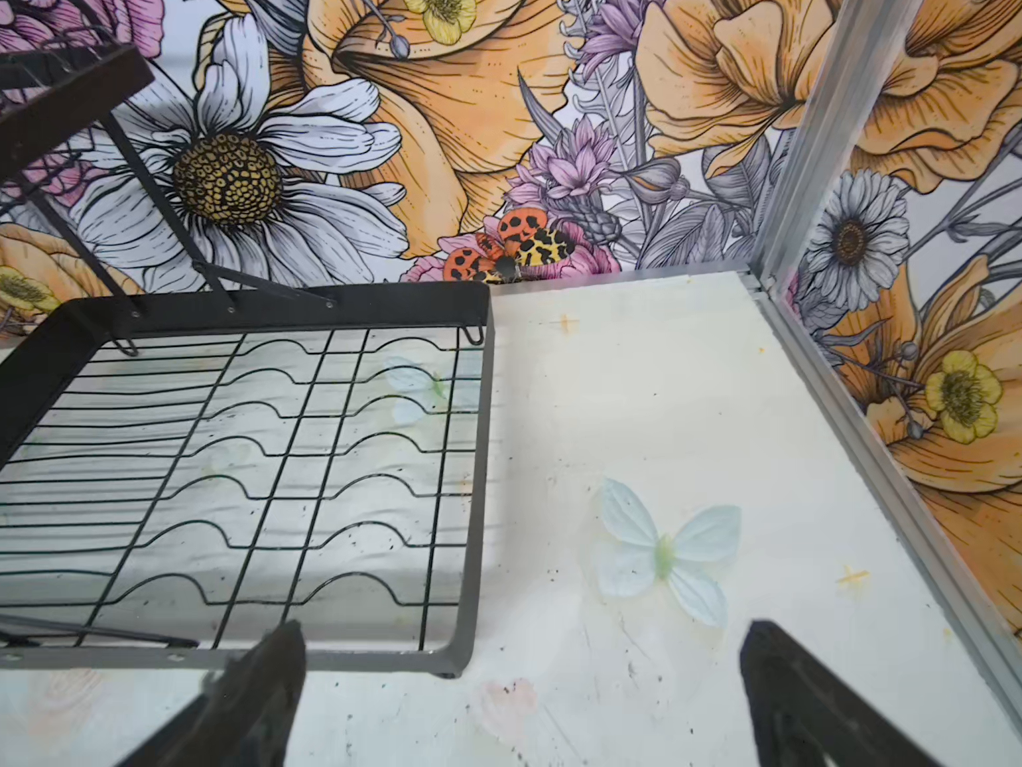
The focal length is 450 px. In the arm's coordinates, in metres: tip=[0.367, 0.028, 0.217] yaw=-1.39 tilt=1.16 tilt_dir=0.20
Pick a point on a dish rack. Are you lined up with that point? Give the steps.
Dish rack: pixel (207, 470)
Going straight down, the gripper lands at: (542, 736)
Offset right in the image ≈ -0.258 m
Offset up in the image ≈ 0.163 m
Image right, in the arm's axes = (cos(yaw), sin(yaw)) = (cos(-1.39), sin(-1.39)) = (0.180, -0.984)
Image up, in the arm's axes = (-sin(yaw), cos(yaw)) = (0.984, 0.180)
Move = offset right · image right + offset up · image up = -0.258 · (0.180, -0.984) + 0.163 · (0.984, 0.180) = (0.114, 0.283) m
Target = tip + move = (0.367, 0.028) + (0.114, 0.283) = (0.481, 0.311) m
Distance to move = √(0.114² + 0.283²) = 0.305 m
Lined up (within 0.02 m)? 0.305 ≥ 0.02, so no
